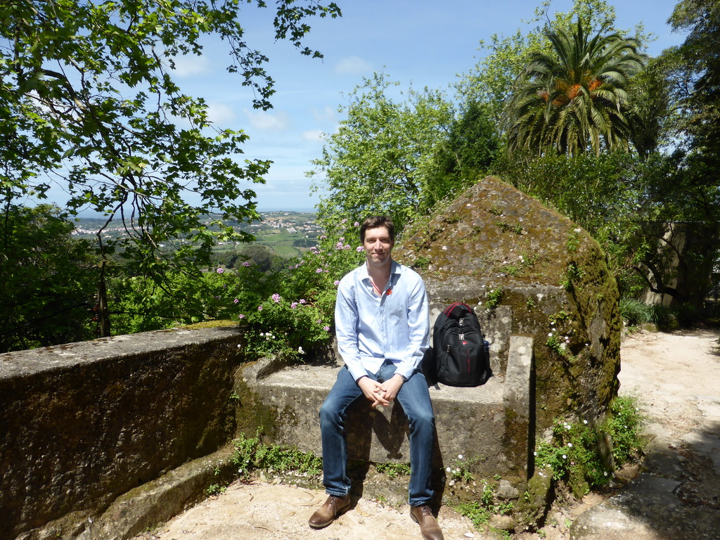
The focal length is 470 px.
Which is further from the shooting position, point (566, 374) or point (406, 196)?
point (406, 196)

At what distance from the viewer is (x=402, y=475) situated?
3.04 metres

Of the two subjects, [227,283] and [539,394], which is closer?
[539,394]

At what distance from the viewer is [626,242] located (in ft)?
37.3

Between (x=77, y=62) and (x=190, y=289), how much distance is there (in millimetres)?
2731

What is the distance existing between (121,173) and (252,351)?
2.12 metres

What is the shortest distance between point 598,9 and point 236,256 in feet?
95.0

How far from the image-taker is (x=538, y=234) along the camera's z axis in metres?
3.81

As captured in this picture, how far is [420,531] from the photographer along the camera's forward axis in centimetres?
274

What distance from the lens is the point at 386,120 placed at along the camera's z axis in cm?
1686

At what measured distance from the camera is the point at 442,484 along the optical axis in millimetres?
2980

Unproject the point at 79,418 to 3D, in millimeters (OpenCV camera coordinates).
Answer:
(-1415, 751, 2391)

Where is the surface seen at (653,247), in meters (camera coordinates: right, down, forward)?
(7.63, -0.59, 12.30)

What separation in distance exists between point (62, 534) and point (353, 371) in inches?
67.1

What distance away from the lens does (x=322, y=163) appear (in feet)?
56.4

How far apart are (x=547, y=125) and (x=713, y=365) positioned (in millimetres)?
12273

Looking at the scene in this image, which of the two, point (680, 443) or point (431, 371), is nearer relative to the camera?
point (431, 371)

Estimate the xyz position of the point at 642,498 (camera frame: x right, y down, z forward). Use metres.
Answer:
(2.00, 1.63, 3.36)

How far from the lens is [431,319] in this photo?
363cm

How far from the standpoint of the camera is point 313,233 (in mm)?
8711

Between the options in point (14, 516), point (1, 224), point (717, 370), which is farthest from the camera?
point (717, 370)

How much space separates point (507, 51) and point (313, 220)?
17.6m

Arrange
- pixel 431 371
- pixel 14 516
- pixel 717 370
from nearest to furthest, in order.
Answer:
pixel 14 516, pixel 431 371, pixel 717 370
